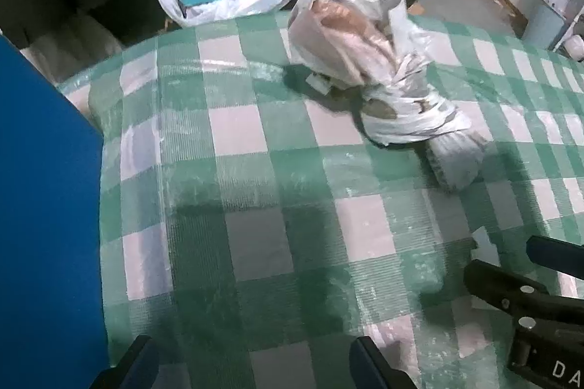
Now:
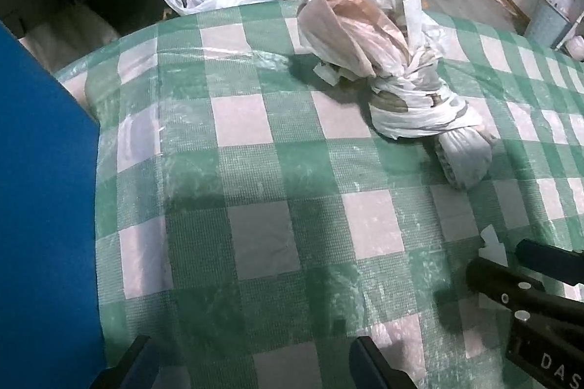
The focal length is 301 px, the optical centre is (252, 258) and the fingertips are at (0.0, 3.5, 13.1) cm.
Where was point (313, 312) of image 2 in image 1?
[306, 312]
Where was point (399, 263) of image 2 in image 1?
[391, 265]
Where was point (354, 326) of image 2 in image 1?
[346, 327]
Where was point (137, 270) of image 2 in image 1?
[140, 273]
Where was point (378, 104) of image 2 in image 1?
[368, 111]
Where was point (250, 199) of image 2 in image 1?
[246, 206]
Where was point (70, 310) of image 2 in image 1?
[77, 312]
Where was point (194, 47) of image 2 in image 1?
[192, 59]
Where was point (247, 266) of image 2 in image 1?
[244, 269]
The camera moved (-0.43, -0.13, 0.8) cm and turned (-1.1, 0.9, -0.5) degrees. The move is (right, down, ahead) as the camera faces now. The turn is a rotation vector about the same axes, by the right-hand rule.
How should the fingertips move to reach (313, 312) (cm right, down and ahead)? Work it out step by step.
Same point in image 1: (306, 312)
Lens distortion: too large to triangulate
Estimated depth ≈ 13.8 cm
Right of the camera = (x − centre x) × depth ÷ focal length = (313 − 252) × 13.8 ÷ 301 = 2.8 cm
Down from the camera = (y − centre y) × depth ÷ focal length = (312 − 258) × 13.8 ÷ 301 = 2.5 cm
Offset = (right, down, depth) − fingertips = (2.8, 2.5, 13.8) − (0.0, 3.5, 13.1) = (2.8, -1.0, 0.7) cm
Between the fingers? maybe
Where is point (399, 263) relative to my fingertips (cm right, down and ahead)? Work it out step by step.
Same point in image 1: (391, 265)
Lens distortion: too large to triangulate
Estimated depth ≈ 14.5 cm
Right of the camera ≈ 7.7 cm
Down from the camera ≈ 0.2 cm
Offset = (right, down, depth) − fingertips = (7.7, 0.2, 14.5) − (0.0, 3.5, 13.1) = (7.7, -3.3, 1.4) cm
Between the fingers? no
